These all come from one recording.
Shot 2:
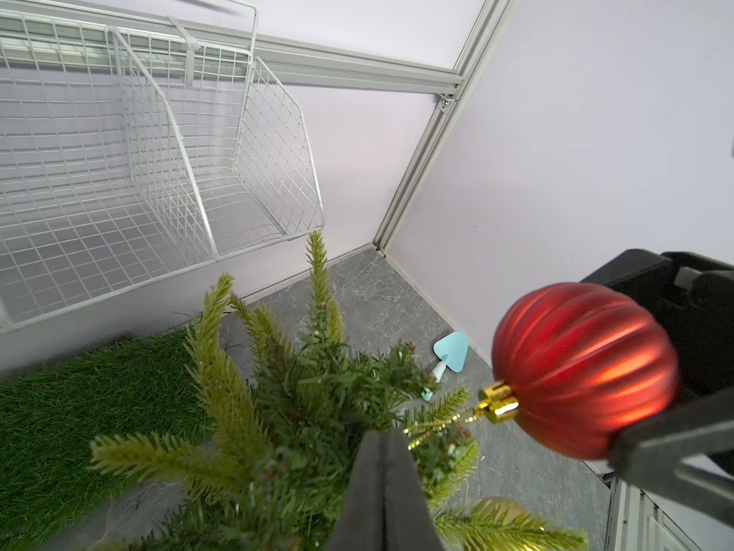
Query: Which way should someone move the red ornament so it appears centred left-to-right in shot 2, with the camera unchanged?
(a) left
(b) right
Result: a
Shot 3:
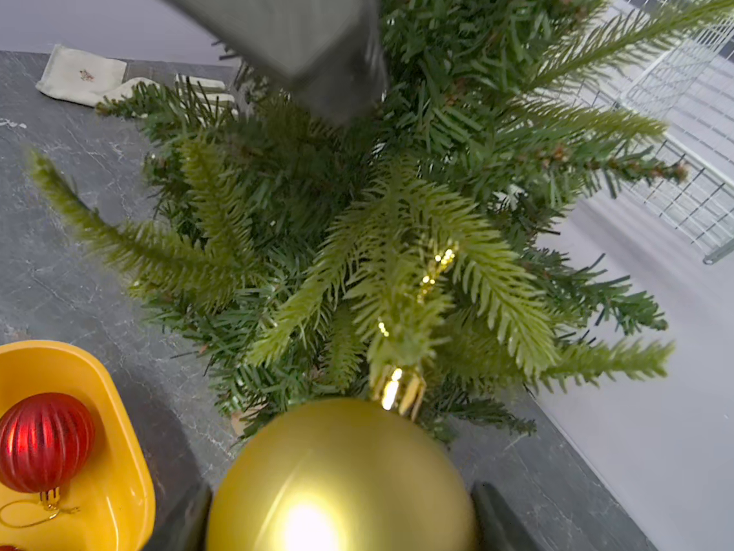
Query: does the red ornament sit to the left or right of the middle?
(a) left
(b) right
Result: a
